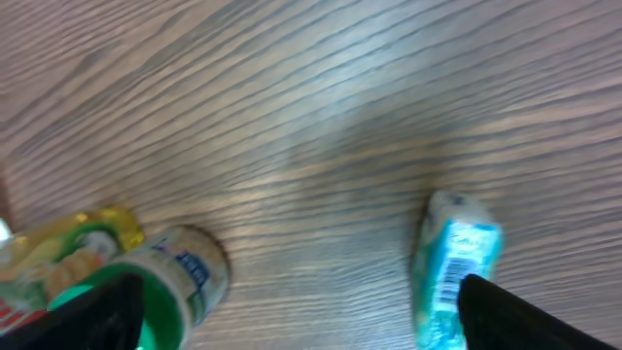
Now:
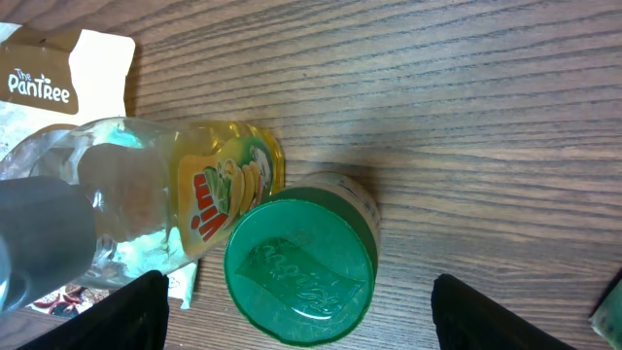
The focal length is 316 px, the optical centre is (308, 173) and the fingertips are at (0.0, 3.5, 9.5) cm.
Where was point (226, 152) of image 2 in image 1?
[36, 256]
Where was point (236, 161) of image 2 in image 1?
[52, 259]
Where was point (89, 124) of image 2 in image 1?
out of view
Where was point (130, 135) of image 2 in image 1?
out of view
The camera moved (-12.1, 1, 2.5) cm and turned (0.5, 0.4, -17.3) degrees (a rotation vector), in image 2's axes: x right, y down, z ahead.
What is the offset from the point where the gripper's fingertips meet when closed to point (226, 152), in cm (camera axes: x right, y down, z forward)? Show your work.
In image 1: (36, 256)
Lens distortion: small
Without the rotation = (36, 256) rotated by (-0.5, -0.4, 17.3) degrees = (19, 174)
Shift in x = 19 − 226 = -207 px
Pixels from centre = 19 − 308 = -289 px
Depth = (focal length × move right − pixels from centre × move ahead) / shift = (316 × (-12.1) − (-289) × 2.5) / (-207) = (-3823.6 − (-722.5)) / (-207) = -3101.1 / (-207) = 15.0 cm
Right of the camera = (x − centre x) × depth / focal length = (226 − 308) × 15.0 / 316 = -3.9 cm
Down from the camera = (y − centre y) × depth / focal length = (152 − 173) × 15.0 / 316 = -1.0 cm
From the fingertips = (right, down, depth) − fingertips = (-3.9, -1.0, 15.0) − (0.0, 3.5, 9.5) = (-3.9, -4.5, 5.5) cm
Would closing now pinch that exact spot? no
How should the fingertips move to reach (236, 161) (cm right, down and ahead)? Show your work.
In image 1: (52, 259)
Lens distortion: small
Without the rotation = (52, 259) rotated by (-0.5, -0.4, 17.3) degrees = (33, 181)
Shift in x = 33 − 236 = -203 px
Pixels from centre = 33 − 308 = -275 px
Depth = (focal length × move right − pixels from centre × move ahead) / shift = (316 × (-12.1) − (-275) × 2.5) / (-203) = (-3823.6 − (-687.5)) / (-203) = -3136.1 / (-203) = 15.4 cm
Right of the camera = (x − centre x) × depth / focal length = (236 − 308) × 15.4 / 316 = -3.5 cm
Down from the camera = (y − centre y) × depth / focal length = (161 − 173) × 15.4 / 316 = -0.6 cm
From the fingertips = (right, down, depth) − fingertips = (-3.5, -0.6, 15.4) − (0.0, 3.5, 9.5) = (-3.5, -4.1, 5.9) cm
Would closing now pinch that exact spot? no
